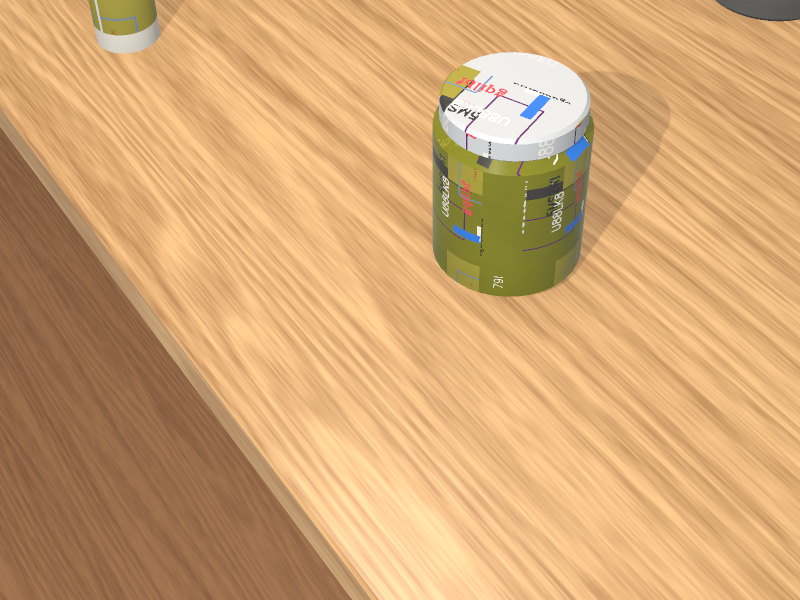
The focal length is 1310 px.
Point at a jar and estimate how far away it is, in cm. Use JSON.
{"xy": [510, 173], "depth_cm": 67.8}
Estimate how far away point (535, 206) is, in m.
0.695
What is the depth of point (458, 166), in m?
0.690
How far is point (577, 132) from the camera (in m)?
0.682
